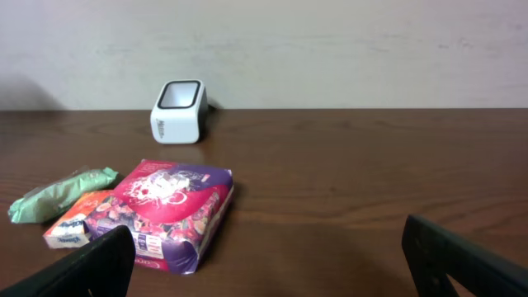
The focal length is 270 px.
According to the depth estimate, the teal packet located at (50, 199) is 33cm from the camera.
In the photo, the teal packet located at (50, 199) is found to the left of the gripper.
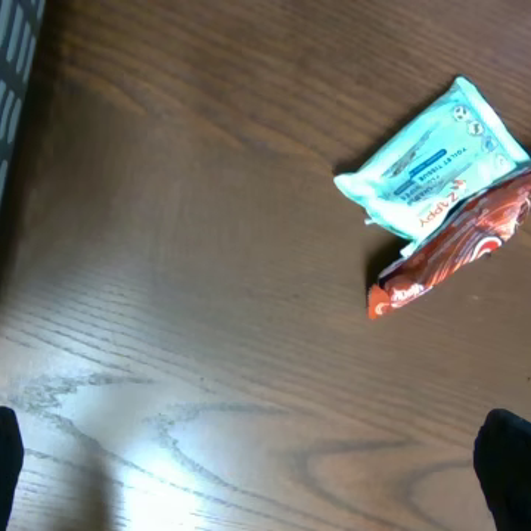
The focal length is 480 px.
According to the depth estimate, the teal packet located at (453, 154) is 34cm from the camera.
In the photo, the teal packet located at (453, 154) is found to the right of the gripper.
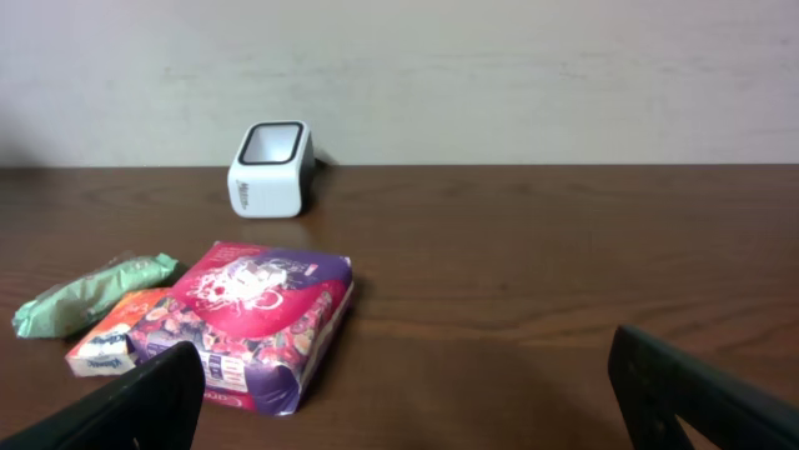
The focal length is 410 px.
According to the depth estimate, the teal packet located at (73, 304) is 33cm from the camera.
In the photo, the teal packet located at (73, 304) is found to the left of the gripper.
